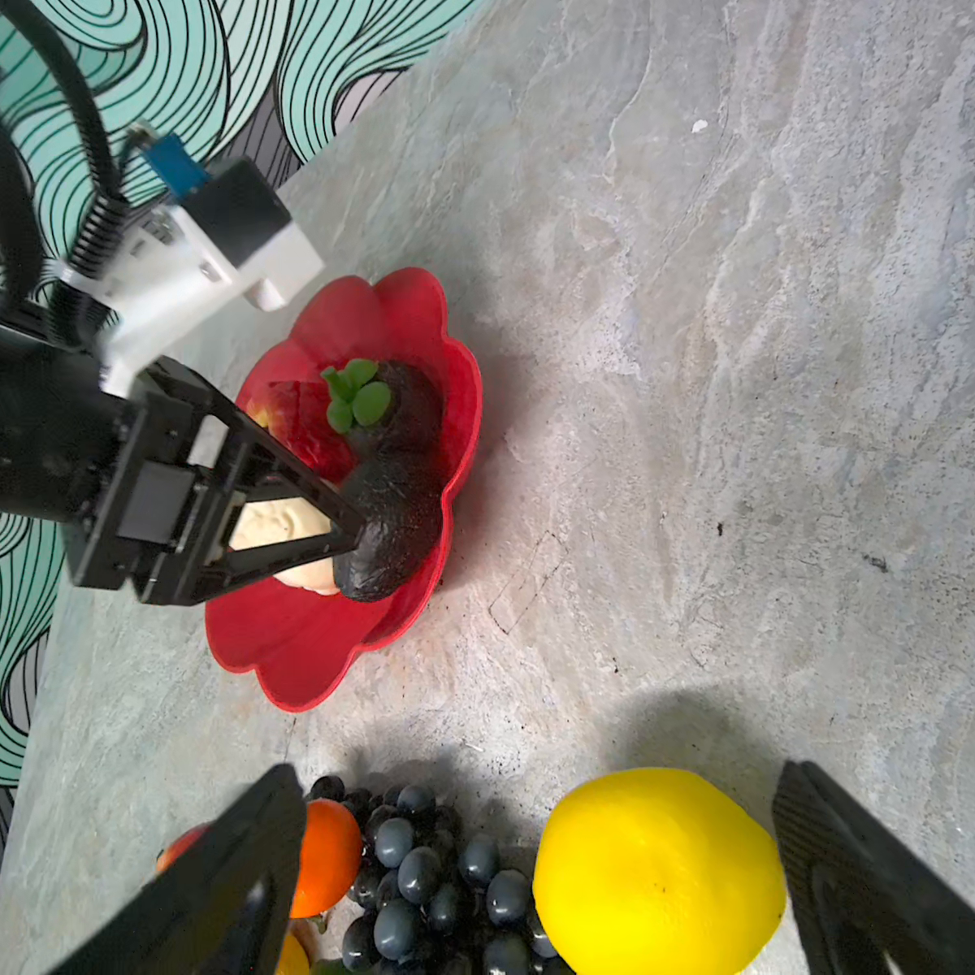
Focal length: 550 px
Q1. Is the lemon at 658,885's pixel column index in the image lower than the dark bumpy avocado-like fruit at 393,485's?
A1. no

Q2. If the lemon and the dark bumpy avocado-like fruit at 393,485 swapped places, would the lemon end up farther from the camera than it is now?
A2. yes

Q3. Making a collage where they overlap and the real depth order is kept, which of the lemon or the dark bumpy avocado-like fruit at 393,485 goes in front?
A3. the lemon

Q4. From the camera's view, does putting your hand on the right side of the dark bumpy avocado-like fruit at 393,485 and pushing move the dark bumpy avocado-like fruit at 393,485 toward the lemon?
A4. no

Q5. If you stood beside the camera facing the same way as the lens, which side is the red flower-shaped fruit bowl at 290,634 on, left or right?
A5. left

